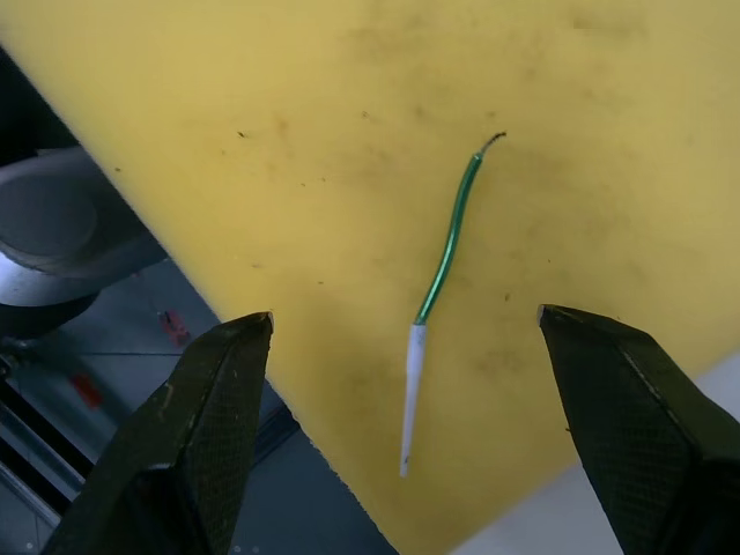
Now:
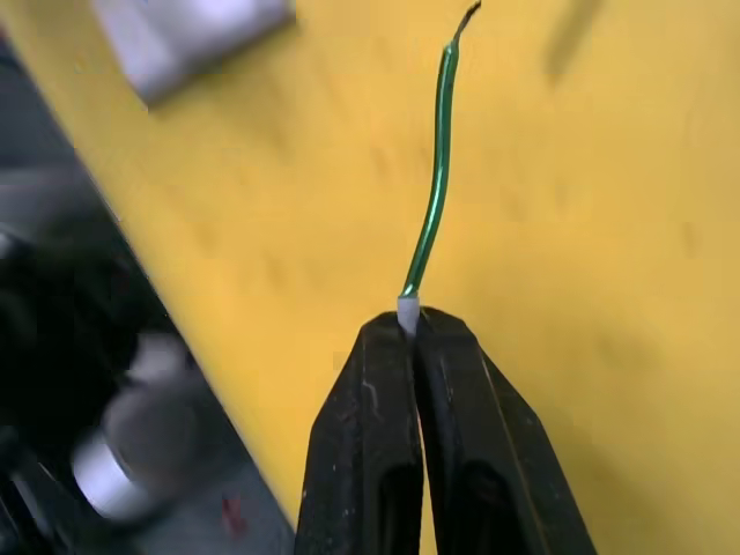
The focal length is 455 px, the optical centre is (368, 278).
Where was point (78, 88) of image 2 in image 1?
out of view
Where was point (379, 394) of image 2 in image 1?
on the gripper
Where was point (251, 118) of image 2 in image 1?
out of view
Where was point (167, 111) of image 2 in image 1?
out of view
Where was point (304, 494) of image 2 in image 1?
on the gripper
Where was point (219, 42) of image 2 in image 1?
out of view
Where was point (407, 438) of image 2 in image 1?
on the gripper
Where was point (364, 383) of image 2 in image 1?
on the gripper
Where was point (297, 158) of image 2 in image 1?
out of view
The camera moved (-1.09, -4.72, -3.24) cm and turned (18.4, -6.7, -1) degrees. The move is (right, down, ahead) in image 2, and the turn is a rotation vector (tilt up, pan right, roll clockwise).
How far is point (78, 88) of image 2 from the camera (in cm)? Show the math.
Match in image 1: out of view, so can't triangulate
Estimated depth ≈ 20.5 cm
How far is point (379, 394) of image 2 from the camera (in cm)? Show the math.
Match in image 1: it moves with the camera, so can't triangulate
Estimated depth ≈ 6.8 cm
